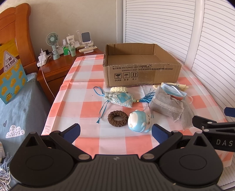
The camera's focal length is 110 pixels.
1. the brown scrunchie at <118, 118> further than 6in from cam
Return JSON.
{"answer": true}
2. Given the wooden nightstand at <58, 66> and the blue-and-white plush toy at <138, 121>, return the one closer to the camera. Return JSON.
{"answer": "blue-and-white plush toy"}
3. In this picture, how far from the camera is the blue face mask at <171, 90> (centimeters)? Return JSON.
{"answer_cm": 27.8}
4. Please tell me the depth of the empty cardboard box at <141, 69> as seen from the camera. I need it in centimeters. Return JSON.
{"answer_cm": 30.6}
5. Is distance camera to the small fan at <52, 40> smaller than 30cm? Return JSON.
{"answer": false}
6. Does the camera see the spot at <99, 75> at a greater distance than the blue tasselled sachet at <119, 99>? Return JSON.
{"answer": true}
